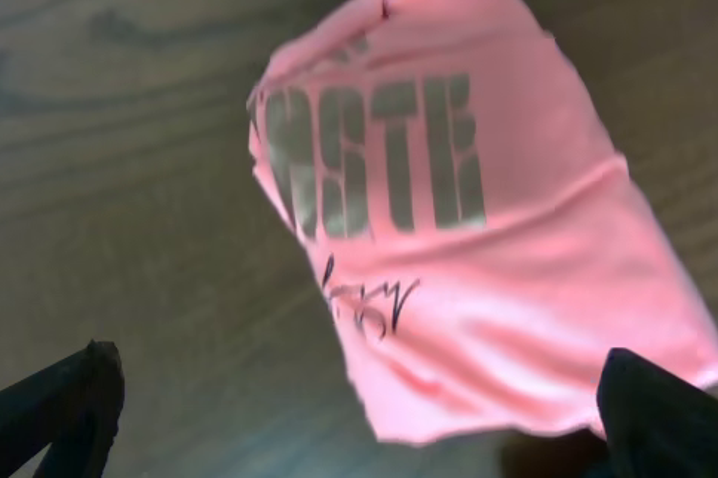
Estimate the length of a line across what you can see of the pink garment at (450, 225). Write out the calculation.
Physical size ≈ 12.7 cm
Endpoints: (324, 289), (610, 145)
Size in the image = √((610 − 324)² + (289 − 145)²) = 320 px
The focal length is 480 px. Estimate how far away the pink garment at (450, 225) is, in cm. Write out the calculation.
Depth = focal length × physical size ÷ size in the image = 480 × 12.7 ÷ 320 = 19.1 cm
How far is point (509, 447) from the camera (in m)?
0.21
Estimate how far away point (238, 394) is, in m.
0.22
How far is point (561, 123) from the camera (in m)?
0.19
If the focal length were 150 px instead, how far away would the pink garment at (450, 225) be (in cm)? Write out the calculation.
Depth = focal length × physical size ÷ size in the image = 150 × 12.7 ÷ 320 = 6.0 cm
